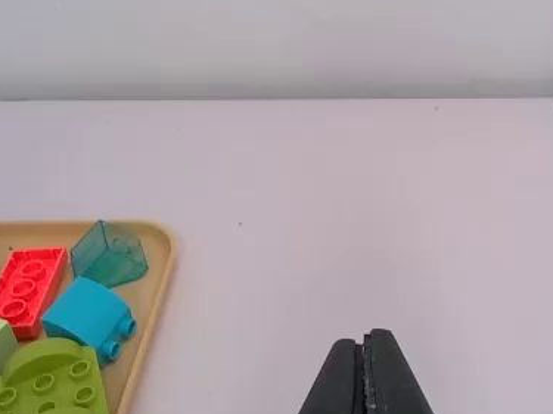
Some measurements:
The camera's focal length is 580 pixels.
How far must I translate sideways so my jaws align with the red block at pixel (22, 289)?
197 millimetres left, more or less.

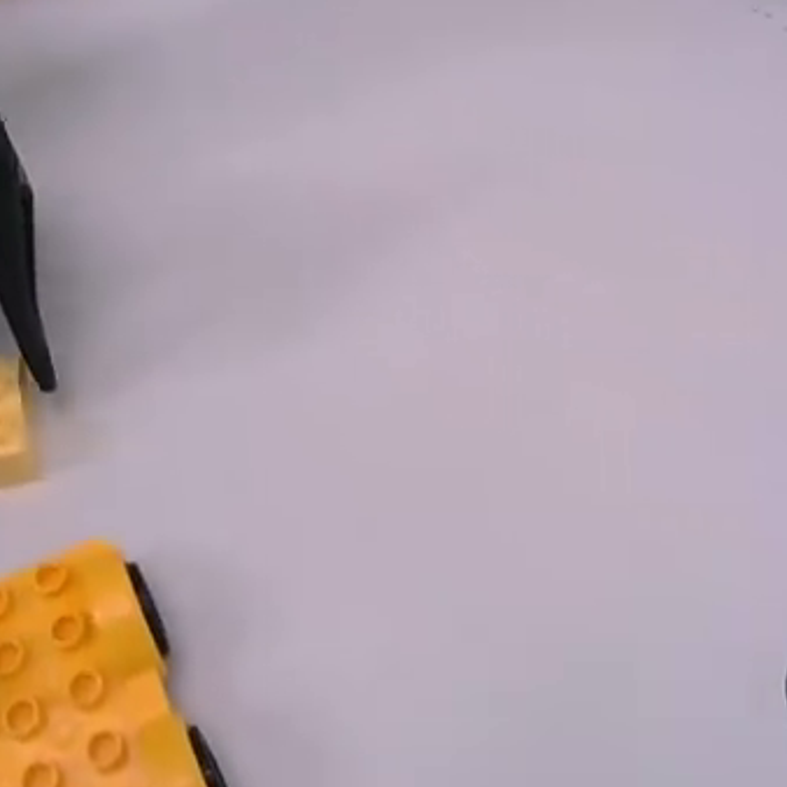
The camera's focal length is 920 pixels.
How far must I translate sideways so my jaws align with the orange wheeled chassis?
66 millimetres left, more or less.

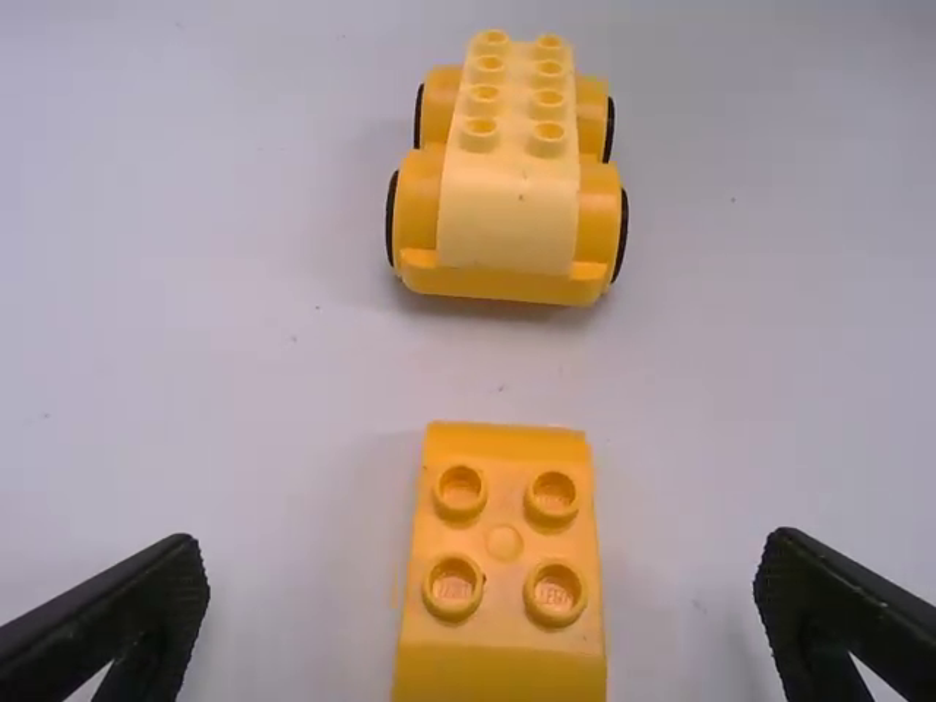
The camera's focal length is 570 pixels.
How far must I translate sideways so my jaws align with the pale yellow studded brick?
7 millimetres right, more or less.

